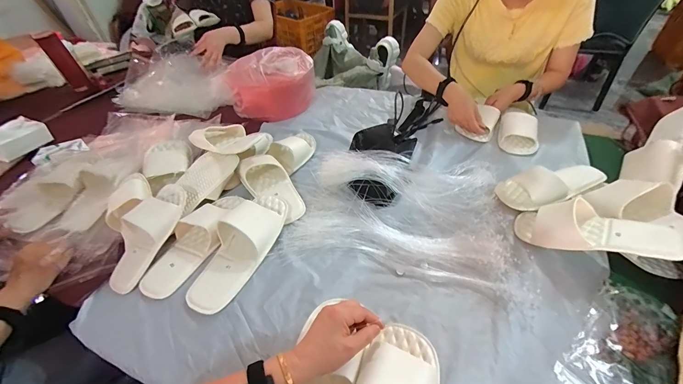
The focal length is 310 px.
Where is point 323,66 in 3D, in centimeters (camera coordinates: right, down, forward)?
(-8.7, -61.9, 150.8)

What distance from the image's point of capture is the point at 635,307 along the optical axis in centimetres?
46.6

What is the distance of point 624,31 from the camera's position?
1.819 metres

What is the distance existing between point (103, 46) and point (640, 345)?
202.2 cm

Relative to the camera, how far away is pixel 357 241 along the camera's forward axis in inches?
23.78

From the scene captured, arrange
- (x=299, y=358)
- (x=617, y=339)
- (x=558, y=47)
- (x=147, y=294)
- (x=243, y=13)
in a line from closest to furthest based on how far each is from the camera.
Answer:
(x=299, y=358)
(x=617, y=339)
(x=147, y=294)
(x=558, y=47)
(x=243, y=13)

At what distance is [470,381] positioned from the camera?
437mm

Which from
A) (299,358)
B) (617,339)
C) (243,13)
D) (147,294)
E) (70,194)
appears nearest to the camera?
(299,358)

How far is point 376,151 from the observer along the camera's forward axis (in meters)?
0.718

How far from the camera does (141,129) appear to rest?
0.914 metres

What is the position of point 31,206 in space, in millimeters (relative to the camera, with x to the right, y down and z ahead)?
(-740, 33, 731)

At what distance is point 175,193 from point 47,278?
0.898 feet

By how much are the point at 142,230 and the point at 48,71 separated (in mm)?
1147

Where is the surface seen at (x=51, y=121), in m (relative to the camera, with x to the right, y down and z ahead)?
(-0.984, -0.237, 1.037)

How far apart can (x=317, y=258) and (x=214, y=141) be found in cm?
47.0

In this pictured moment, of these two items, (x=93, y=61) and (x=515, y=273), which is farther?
(x=93, y=61)

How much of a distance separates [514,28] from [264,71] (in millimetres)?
752

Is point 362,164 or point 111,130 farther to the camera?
point 111,130

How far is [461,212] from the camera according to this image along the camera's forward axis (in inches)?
24.84

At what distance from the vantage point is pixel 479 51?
94.9 cm

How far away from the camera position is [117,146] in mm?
859

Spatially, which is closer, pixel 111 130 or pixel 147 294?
pixel 147 294

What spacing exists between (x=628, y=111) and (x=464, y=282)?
69.1 cm
